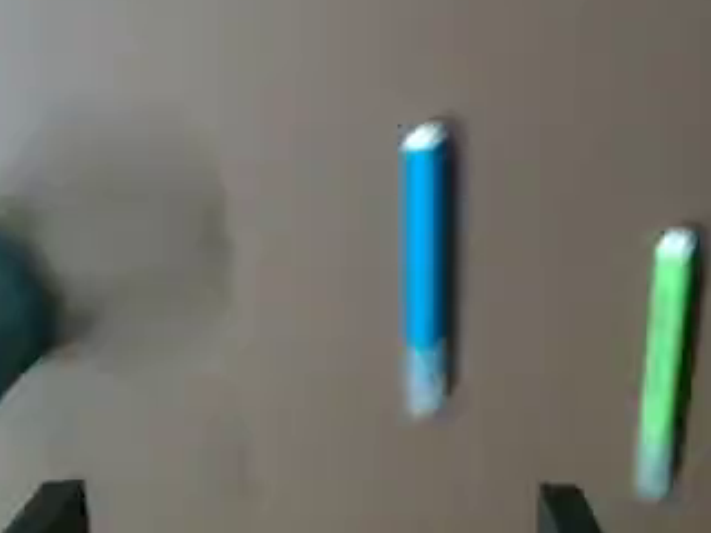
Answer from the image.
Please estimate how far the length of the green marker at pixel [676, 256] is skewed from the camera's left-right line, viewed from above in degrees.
88
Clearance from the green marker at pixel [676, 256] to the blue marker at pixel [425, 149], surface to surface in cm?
9
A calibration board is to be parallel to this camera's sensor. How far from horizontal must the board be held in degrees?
22
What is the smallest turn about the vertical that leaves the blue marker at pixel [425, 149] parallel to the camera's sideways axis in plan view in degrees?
88
